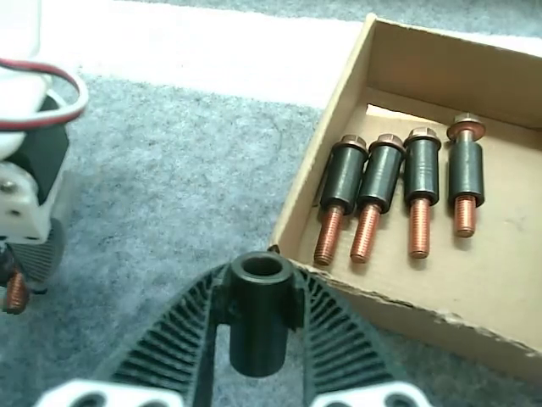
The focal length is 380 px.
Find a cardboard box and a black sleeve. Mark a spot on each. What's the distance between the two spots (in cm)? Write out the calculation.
Cardboard box: pixel (500, 94), depth ≈ 22.5 cm
Black sleeve: pixel (258, 318), depth ≈ 11.5 cm
Difference across the image ≈ 16.7 cm
Depth difference = 22.5 - 11.5 = 11.0 cm
Straight-line distance = √(difference across the image² + depth difference²) = √(16.7² + 11.0²) = 20.0 cm
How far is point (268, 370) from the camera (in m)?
0.124
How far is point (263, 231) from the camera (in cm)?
20.4
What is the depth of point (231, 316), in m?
0.118
